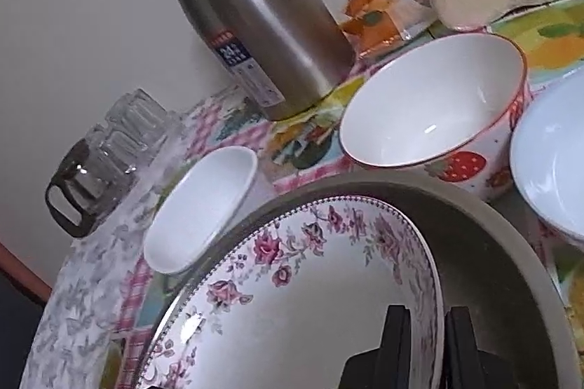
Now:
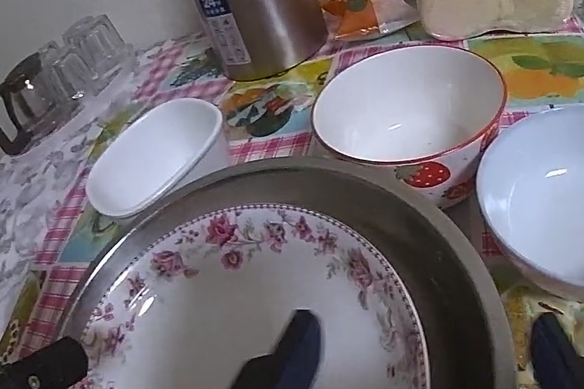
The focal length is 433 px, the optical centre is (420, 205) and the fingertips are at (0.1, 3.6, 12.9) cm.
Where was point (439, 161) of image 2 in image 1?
[469, 149]
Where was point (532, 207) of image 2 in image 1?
[579, 176]
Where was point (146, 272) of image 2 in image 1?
[203, 305]
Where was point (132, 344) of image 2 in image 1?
[193, 378]
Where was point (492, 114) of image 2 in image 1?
[515, 89]
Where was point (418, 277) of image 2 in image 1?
[469, 274]
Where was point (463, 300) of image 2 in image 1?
[512, 290]
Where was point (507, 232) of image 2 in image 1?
[556, 209]
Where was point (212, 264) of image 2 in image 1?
[264, 286]
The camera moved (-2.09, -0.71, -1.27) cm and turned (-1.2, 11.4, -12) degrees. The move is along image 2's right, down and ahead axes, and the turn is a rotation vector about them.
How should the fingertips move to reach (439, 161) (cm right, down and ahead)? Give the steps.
In image 1: (469, 149)
Lens distortion: small
With the camera's turn undone = (469, 149) rotated by (1.2, -11.4, 12) degrees = (395, 143)
Parallax in x = 395 − 439 = -44 px
Pixels from centre = 395 − 420 = -25 px
Depth = (focal length × move right − pixels from centre × move ahead) ÷ parallax = (433 × (-2.09) − (-25) × (-1.27)) ÷ (-44) = (-904.97 − 31.75) ÷ (-44) = -936.72 ÷ (-44) = 21.3 cm
Right of the camera = (x − centre x) × depth ÷ focal length = (439 − 420) × 21.3 ÷ 433 = 0.9 cm
Down from the camera = (y − centre y) × depth ÷ focal length = (161 − 205) × 21.3 ÷ 433 = -2.2 cm
From the fingertips = (right, down, depth) − fingertips = (0.9, -2.2, 21.3) − (0.1, 3.6, 12.9) = (0.8, -5.8, 8.4) cm
Would the fingertips close on that exact spot? no
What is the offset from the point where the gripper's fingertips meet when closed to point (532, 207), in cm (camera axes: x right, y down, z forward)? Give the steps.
In image 1: (579, 176)
Lens distortion: too large to triangulate
Depth by eye ≈ 22.4 cm
Right of the camera = (x − centre x) × depth ÷ focal length = (532 − 420) × 22.4 ÷ 433 = 5.8 cm
Down from the camera = (y − centre y) × depth ÷ focal length = (207 − 205) × 22.4 ÷ 433 = 0.1 cm
From the fingertips = (right, down, depth) − fingertips = (5.8, 0.1, 22.4) − (0.1, 3.6, 12.9) = (5.7, -3.5, 9.5) cm
Would the fingertips close on that exact spot? no
